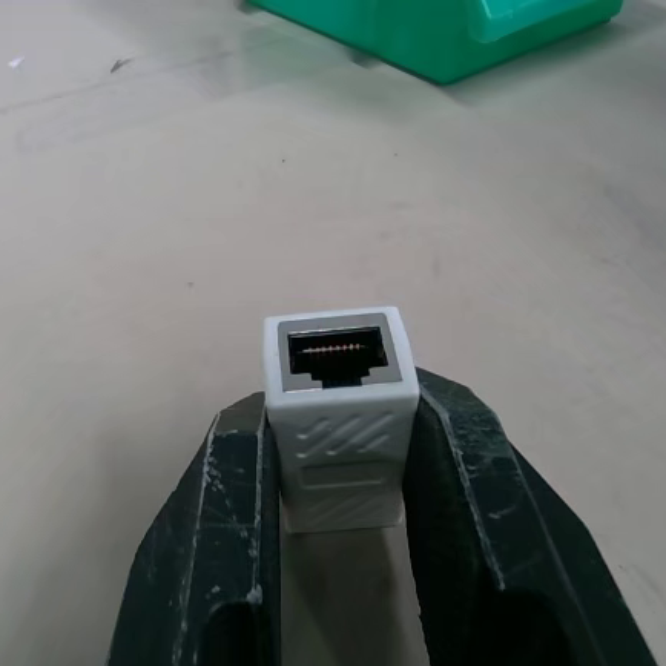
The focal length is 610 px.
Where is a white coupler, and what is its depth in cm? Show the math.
Pixel: (335, 415)
Edges: (270, 425), (415, 414)
Apparent size = sqrt((415 - 270)^2 + (425 - 414)^2) = 145 px
Real size: about 2.0 cm
Depth = focal length * real size / apparent size = 610 * 2.0 / 145 = 8.4 cm
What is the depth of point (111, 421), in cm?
11.9
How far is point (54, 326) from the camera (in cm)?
14.3
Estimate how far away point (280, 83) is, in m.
0.237
